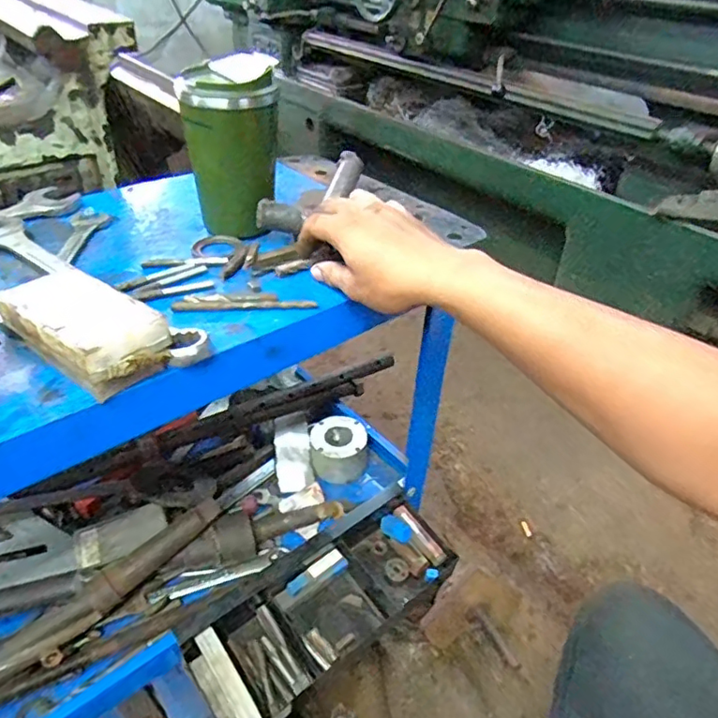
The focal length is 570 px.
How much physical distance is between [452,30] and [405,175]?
52.4cm

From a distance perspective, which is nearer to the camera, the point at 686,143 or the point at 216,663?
the point at 216,663

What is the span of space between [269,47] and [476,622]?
2076mm

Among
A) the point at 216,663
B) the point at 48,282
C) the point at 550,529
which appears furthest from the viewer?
the point at 550,529

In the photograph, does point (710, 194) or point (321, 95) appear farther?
point (321, 95)

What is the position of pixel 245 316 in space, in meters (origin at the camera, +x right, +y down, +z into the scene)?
(-0.088, -0.033, 0.441)

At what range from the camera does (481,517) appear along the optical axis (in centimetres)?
116.3

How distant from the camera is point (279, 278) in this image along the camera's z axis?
19.42 inches

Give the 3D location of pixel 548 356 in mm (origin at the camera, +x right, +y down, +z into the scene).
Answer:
(121, -1, 364)

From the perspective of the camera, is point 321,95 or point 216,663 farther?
point 321,95

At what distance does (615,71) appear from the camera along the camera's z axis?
54.48 inches

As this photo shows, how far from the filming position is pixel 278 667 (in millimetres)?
584

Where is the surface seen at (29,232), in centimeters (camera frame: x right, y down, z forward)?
(-30.0, -11.5, 51.9)

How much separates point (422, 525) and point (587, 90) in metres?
1.247

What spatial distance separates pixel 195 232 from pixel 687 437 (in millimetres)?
450

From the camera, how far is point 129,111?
83.1cm

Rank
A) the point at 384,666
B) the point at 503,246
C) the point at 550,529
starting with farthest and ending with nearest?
1. the point at 503,246
2. the point at 550,529
3. the point at 384,666

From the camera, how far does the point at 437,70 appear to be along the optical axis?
1675 mm

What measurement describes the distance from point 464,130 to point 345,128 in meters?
0.417

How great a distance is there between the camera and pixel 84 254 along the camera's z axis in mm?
513

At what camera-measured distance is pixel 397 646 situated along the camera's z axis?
0.945 m

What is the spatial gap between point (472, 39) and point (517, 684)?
1.490 metres

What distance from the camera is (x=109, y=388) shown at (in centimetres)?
36.1
